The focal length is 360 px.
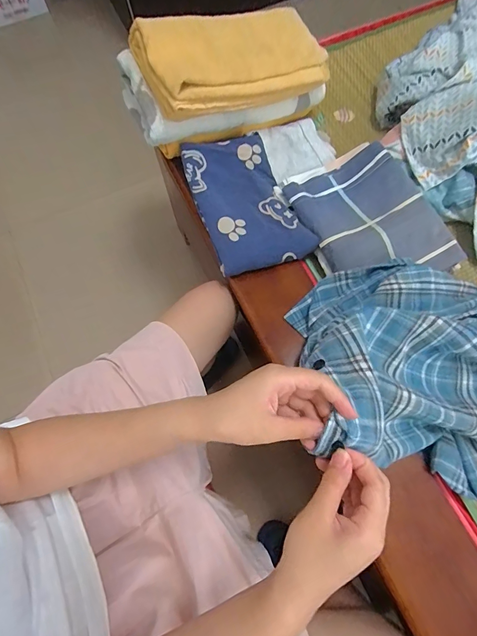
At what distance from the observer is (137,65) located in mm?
546

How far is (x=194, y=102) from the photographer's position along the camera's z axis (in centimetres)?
53.4

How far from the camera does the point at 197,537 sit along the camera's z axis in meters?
0.426

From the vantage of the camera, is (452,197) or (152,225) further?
(152,225)

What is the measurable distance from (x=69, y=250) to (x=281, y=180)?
1244 mm

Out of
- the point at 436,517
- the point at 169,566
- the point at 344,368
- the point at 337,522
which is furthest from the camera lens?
the point at 436,517

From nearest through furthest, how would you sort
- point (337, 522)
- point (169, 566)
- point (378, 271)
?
point (337, 522) → point (169, 566) → point (378, 271)

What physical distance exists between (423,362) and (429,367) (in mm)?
12

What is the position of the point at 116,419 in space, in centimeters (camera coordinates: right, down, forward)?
(-11.1, 9.2, 33.4)

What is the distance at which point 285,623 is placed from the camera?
26.3cm

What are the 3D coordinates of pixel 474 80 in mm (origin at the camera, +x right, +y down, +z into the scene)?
(379, -382, 577)

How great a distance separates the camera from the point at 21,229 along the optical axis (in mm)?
1574

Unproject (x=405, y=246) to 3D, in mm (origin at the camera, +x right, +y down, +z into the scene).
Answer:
(259, -111, 564)

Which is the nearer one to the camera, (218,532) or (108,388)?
(218,532)

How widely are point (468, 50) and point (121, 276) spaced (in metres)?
1.426

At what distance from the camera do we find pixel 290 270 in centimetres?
58.3

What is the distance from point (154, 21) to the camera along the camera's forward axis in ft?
1.736

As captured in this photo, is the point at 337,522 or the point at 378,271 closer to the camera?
the point at 337,522

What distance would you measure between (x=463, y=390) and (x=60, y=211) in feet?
4.881

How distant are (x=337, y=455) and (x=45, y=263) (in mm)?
1667

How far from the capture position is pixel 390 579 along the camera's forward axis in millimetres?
457

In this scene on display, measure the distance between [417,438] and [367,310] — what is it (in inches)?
6.42

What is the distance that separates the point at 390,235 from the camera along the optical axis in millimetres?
561
